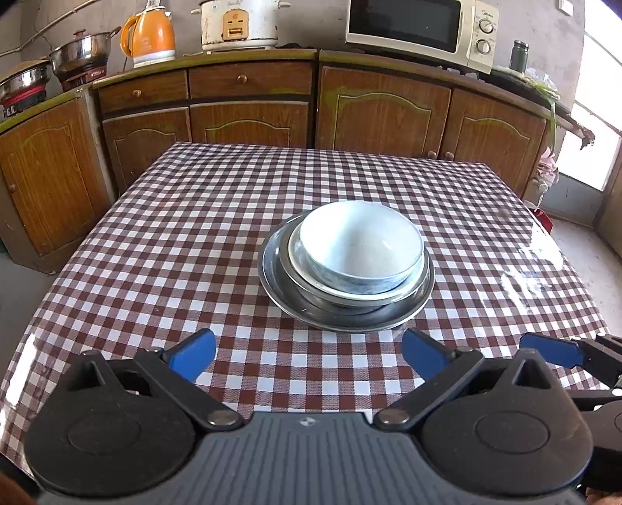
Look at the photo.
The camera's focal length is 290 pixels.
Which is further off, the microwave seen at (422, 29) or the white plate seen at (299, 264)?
The microwave

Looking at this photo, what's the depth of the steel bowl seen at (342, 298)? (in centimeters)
26.5 cm

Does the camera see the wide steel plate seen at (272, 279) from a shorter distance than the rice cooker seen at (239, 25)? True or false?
True

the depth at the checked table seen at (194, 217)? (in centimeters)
43.6 cm

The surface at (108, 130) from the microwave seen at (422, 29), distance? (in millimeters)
1065 mm

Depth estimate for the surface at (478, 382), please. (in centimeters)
8.0 cm

